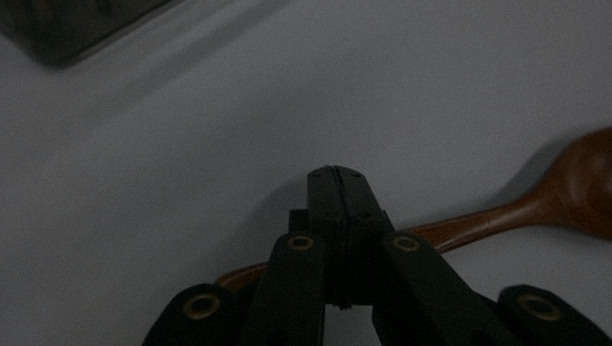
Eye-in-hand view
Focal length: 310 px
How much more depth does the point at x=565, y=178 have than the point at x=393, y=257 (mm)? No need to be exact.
45 mm
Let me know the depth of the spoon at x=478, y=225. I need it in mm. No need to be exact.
93 mm
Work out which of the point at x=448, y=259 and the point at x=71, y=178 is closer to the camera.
The point at x=448, y=259
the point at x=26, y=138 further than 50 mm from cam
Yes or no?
Yes
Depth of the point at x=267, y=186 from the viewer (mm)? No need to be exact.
117 mm
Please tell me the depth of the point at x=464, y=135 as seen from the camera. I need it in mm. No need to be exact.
126 mm
